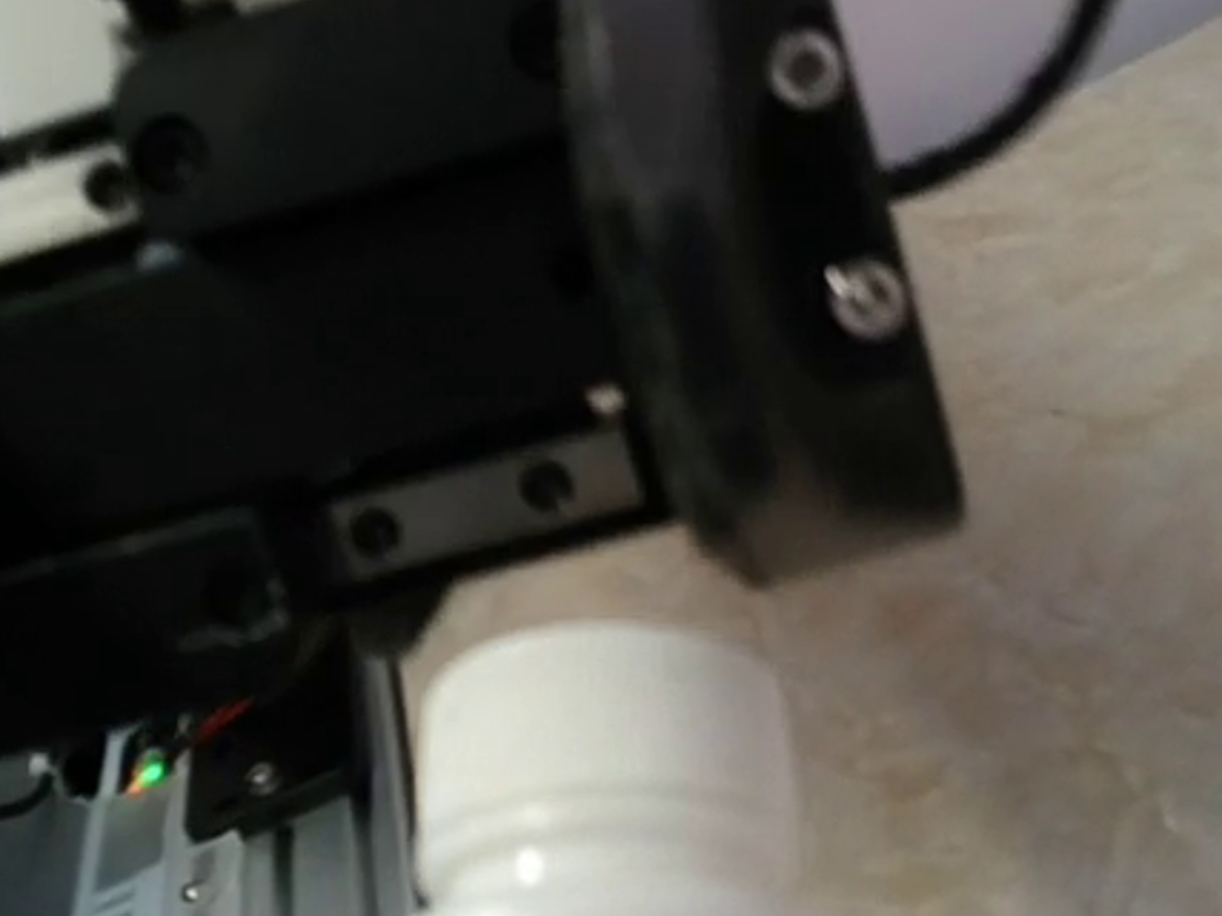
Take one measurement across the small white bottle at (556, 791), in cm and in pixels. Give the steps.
True size ≈ 2.4 cm
Opposite edges: (419, 791), (794, 791)
Size in pixels = 794 − 419 = 375 px
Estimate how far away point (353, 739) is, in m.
0.483
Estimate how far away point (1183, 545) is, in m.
0.410
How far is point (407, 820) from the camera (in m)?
0.445
